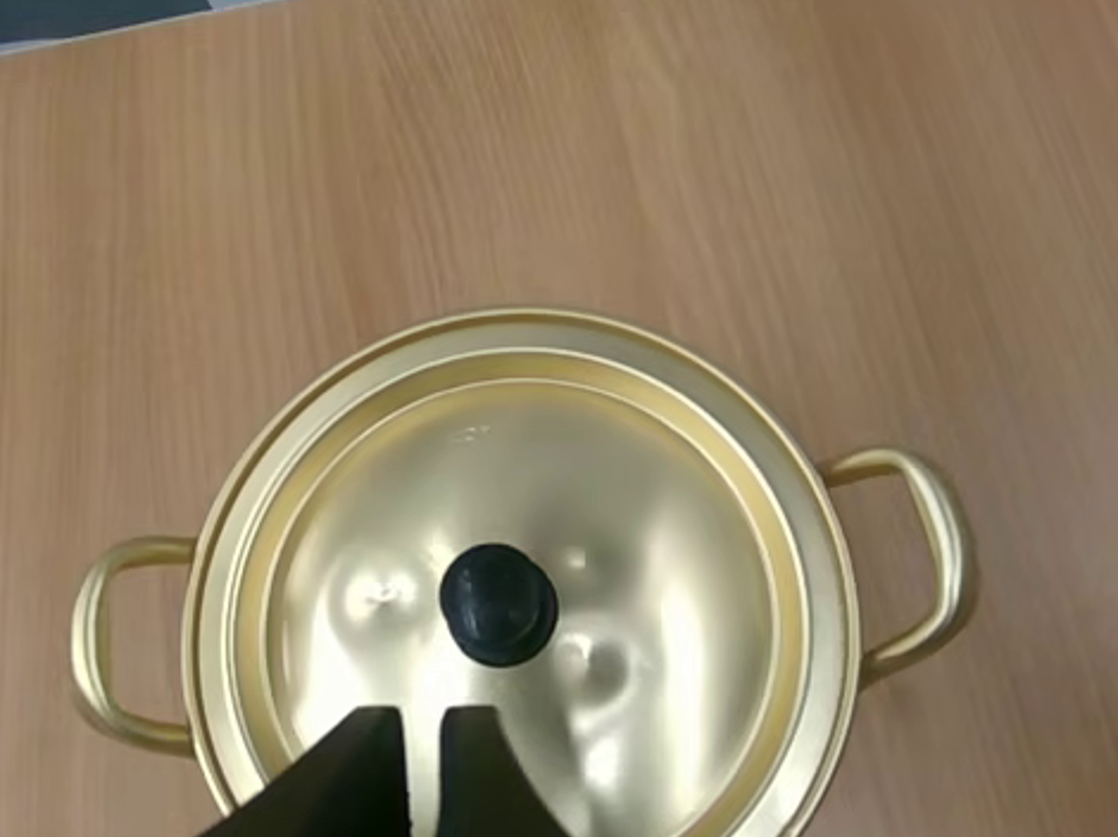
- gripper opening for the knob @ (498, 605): 3.0 cm
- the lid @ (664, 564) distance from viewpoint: 24.2 cm
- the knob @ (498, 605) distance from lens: 21.1 cm
